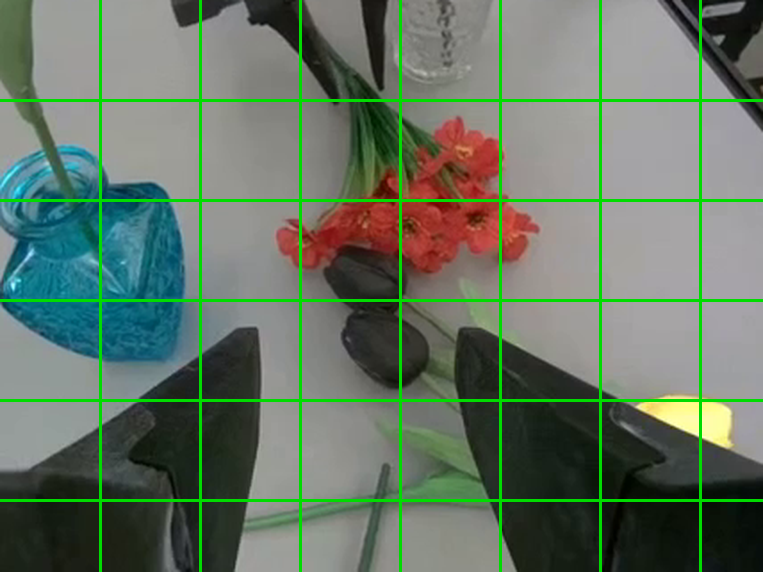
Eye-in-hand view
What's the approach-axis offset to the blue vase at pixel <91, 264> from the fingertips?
130 mm or so.
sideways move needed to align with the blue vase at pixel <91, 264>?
Looks like 101 mm left.
